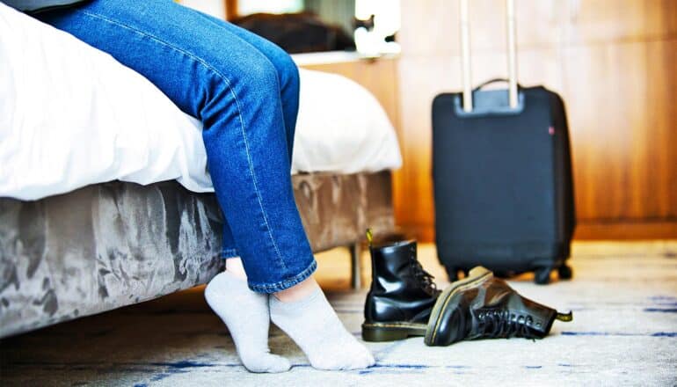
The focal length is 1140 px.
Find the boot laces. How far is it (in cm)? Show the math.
Location: (505, 324)
Opposite edges: (479, 322), (529, 326)
Span in pixels = sqrt((529 - 479)**2 + (326 - 322)**2) = 50 px
Actual span ~ 10.6 cm
Distance from the camera = focal length * actual span / span in pixels = 1140 * 10.6 / 50 = 241.7 cm
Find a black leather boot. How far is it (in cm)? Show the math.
Location: (486, 312)
Opposite edges: (432, 312), (571, 312)
Span in pixels = 571 - 432 = 139 px
Actual span ~ 29.3 cm
Distance from the camera = focal length * actual span / span in pixels = 1140 * 29.3 / 139 = 240.3 cm
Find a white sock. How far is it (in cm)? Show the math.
Location: (319, 332)
Opposite edges: (271, 295), (364, 368)
Span in pixels = sqrt((364 - 271)**2 + (368 - 295)**2) = 118 px
Actual span ~ 22.6 cm
Distance from the camera = focal length * actual span / span in pixels = 1140 * 22.6 / 118 = 218.3 cm
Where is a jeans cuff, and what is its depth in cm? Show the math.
Location: (286, 281)
Opposite edges: (255, 291), (316, 267)
Span in pixels = sqrt((316 - 255)**2 + (291 - 267)**2) = 66 px
Actual span ~ 12.1 cm
Distance from the camera = focal length * actual span / span in pixels = 1140 * 12.1 / 66 = 209.0 cm
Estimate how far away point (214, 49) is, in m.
2.10
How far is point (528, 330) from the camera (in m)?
2.40
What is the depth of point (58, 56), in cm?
189.0
